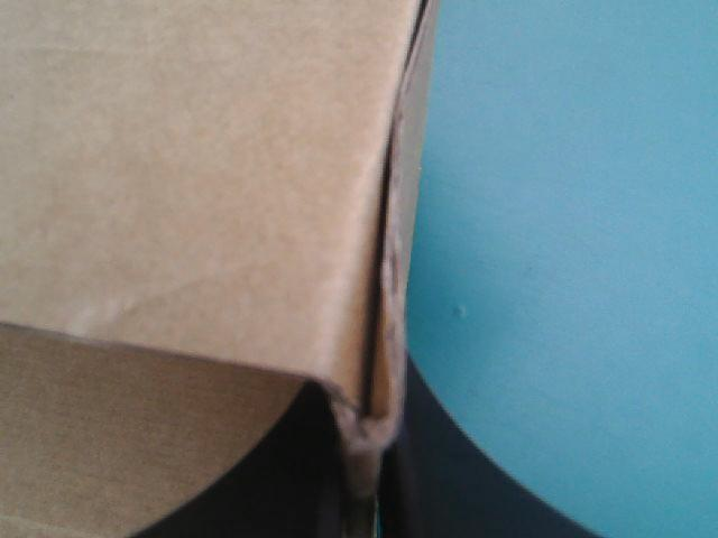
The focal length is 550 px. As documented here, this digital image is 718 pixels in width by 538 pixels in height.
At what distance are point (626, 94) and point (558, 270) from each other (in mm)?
85

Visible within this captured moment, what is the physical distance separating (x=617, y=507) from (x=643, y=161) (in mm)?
155

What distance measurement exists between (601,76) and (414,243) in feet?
0.37

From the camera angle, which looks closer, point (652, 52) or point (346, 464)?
point (346, 464)

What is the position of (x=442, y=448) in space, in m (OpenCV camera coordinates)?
(0.012, 0.030, 0.080)

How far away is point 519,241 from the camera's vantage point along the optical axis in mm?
256

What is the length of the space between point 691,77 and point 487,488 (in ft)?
0.80

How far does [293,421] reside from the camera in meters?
0.09

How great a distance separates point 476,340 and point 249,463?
19.6 cm

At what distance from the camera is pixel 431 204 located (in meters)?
0.26

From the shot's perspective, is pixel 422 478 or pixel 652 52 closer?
pixel 422 478

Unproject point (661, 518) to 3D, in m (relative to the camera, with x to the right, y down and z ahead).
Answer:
(0.135, 0.123, 0.248)

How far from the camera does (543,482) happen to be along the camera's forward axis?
25.4cm

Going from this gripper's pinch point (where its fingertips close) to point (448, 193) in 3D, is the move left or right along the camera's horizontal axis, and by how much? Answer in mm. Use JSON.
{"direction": "right", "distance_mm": 41}

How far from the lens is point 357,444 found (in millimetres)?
80

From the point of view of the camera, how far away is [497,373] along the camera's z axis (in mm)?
257

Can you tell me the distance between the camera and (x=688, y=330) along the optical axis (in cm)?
24.7

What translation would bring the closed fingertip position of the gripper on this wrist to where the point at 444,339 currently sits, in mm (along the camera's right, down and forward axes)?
(39, 13, 138)

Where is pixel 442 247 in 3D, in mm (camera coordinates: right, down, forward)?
(40, 2, 261)

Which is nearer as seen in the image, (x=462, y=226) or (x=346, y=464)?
(x=346, y=464)

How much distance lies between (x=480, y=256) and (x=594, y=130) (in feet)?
0.25

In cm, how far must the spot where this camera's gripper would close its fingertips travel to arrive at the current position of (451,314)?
14.4

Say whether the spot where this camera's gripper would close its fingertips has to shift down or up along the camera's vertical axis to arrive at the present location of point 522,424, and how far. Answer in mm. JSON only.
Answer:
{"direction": "down", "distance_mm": 51}

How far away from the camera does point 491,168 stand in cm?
25.8

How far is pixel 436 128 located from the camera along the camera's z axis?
26.2 cm
